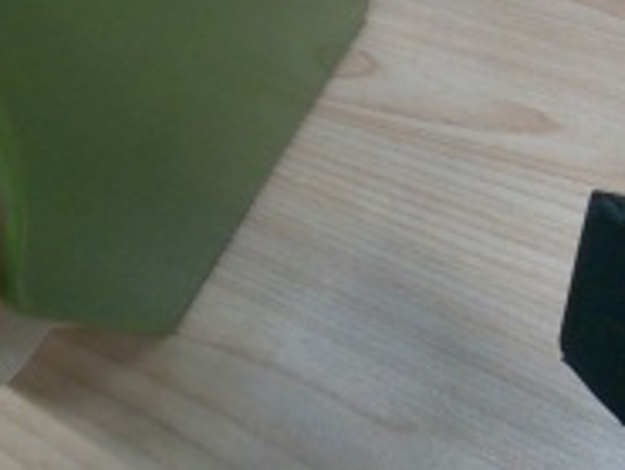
What depth does the camera see pixel x=417, y=262 at? Use meters.
0.182 m

In this image, which is closer: pixel x=616, y=349 or pixel x=130, y=187?
pixel x=616, y=349

What's the distance to pixel x=613, y=120 from the camera position? Use meters.
0.208 m

I'm wondering how far pixel x=613, y=120 is from pixel x=471, y=140. Use meters.
0.038 m

How far does the camera sit from pixel x=123, y=157? Use meters.
0.111 m

